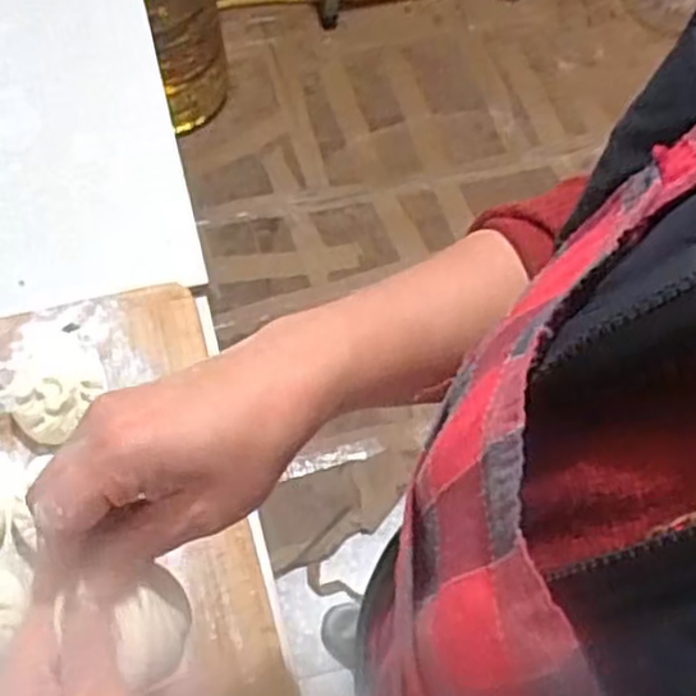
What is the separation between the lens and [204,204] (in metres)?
1.815

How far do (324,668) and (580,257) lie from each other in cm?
118.1

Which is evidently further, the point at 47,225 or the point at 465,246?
the point at 47,225

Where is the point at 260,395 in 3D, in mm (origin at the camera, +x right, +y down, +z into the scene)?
(-34, 18, 333)

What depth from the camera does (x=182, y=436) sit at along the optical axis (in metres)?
0.311

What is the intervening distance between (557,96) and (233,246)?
809 mm

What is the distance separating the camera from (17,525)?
22.47 inches

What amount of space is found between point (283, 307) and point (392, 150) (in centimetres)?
45.1

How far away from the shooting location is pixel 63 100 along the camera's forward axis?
2.677 ft

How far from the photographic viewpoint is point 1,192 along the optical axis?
29.85 inches

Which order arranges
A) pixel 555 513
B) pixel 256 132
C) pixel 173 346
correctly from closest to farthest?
pixel 555 513
pixel 173 346
pixel 256 132

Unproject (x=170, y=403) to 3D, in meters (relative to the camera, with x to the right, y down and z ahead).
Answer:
(-0.066, 0.021, 0.320)

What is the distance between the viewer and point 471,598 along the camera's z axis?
0.736 feet

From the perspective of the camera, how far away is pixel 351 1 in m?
2.097

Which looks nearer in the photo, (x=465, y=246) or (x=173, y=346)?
(x=465, y=246)

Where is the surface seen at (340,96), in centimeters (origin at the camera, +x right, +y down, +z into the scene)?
(-1.8, -56.2, 200.8)

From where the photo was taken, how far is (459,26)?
2.080 metres

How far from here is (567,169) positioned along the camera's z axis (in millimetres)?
1896

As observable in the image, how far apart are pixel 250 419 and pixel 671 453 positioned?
16.1 cm

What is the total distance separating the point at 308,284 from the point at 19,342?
108.3 centimetres

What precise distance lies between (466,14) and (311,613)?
1430 millimetres

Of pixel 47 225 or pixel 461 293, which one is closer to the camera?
pixel 461 293

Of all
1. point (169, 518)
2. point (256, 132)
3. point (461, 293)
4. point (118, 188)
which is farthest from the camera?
point (256, 132)
